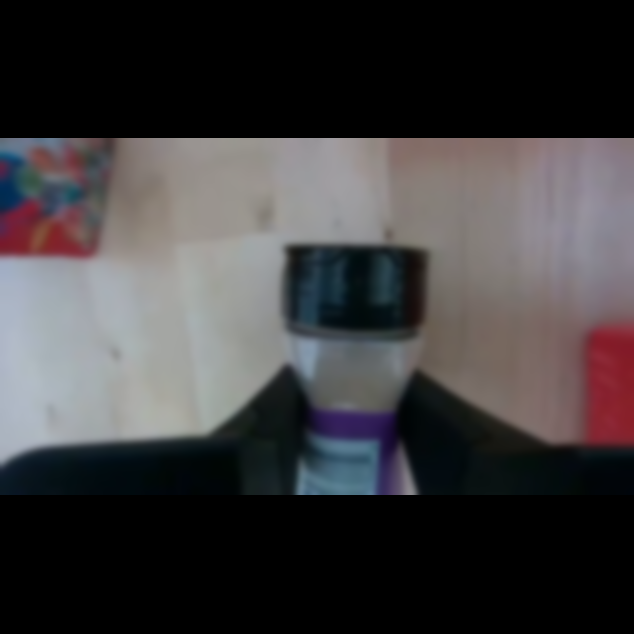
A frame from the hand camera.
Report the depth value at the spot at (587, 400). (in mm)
About 126 millimetres
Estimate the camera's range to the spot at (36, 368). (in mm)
About 160 millimetres
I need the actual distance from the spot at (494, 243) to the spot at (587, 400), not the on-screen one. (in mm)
About 73 millimetres
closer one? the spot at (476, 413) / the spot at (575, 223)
The spot at (476, 413)
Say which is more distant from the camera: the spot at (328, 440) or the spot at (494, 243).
The spot at (494, 243)
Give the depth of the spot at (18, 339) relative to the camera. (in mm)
About 159 millimetres
